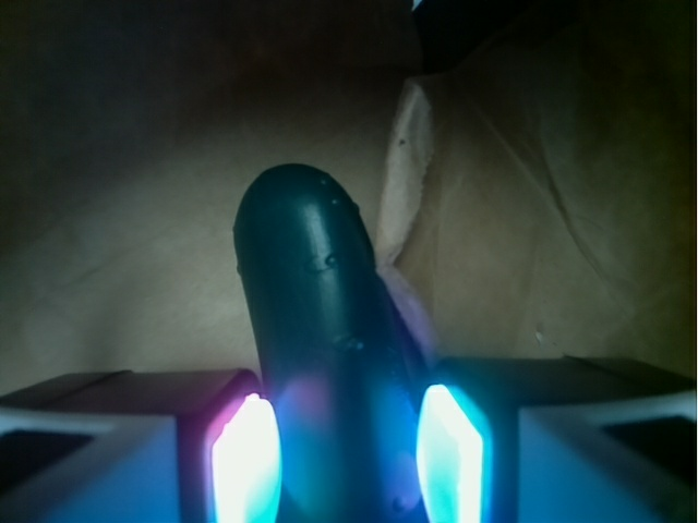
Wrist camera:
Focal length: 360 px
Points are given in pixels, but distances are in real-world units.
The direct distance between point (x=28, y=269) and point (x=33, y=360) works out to two centimetres.
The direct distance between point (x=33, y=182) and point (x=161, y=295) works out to four centimetres.
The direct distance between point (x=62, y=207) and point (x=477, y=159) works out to nine centimetres.
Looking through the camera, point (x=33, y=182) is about seven centimetres away.
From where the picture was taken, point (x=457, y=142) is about eight centimetres away.
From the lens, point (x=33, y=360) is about seven centimetres away.
